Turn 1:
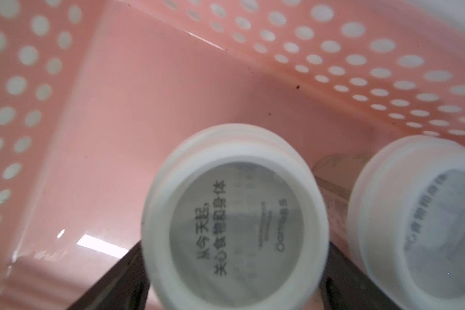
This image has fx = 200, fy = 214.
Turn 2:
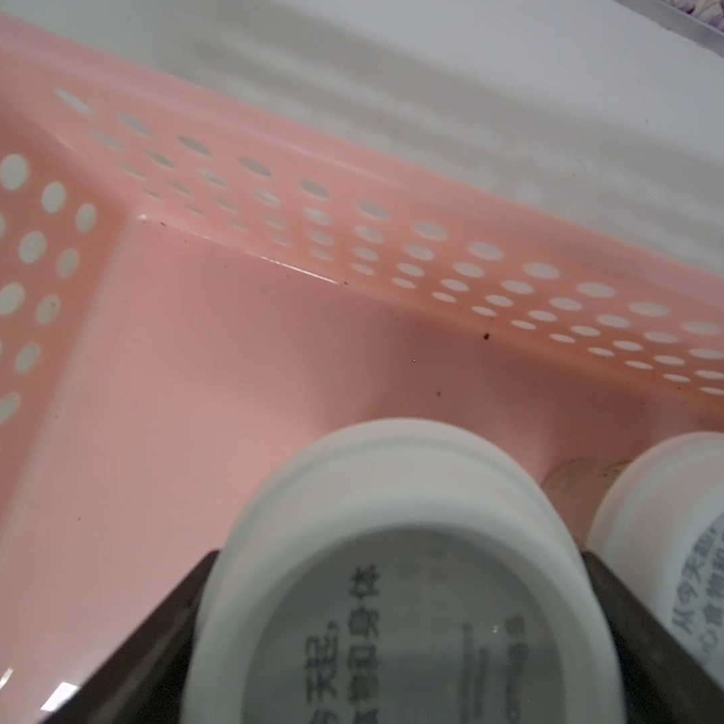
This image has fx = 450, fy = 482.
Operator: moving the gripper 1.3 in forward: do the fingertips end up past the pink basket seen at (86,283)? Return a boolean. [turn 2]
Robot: false
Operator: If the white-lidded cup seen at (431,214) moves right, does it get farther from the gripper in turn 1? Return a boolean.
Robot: true
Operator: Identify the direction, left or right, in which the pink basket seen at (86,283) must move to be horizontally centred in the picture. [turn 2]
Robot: right
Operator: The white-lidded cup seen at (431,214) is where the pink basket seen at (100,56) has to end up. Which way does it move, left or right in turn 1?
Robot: right
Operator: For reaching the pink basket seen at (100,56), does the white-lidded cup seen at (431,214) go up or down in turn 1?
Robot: up
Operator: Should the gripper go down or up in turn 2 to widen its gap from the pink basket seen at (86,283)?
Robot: down
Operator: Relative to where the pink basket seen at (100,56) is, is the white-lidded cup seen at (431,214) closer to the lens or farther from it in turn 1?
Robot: closer
